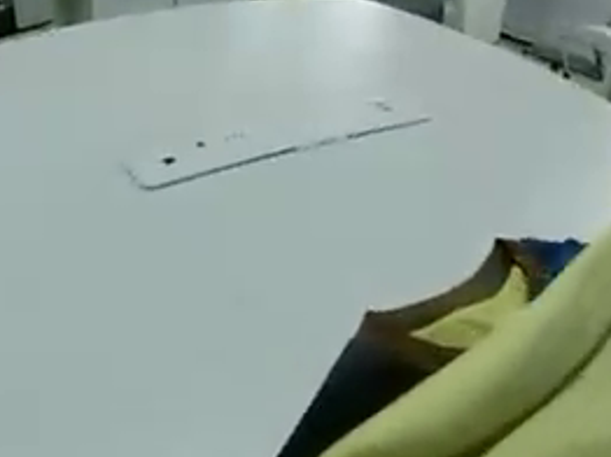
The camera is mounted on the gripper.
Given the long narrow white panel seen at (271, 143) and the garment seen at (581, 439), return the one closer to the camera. The garment is the nearer one.
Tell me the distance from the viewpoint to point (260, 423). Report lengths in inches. Somewhere near 7.7 in.
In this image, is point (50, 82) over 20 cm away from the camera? yes
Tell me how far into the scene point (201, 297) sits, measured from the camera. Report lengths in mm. It's 253 mm away.
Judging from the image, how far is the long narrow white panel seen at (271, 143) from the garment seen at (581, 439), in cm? That's roughly 31.0 cm.
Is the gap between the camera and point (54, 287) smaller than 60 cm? yes
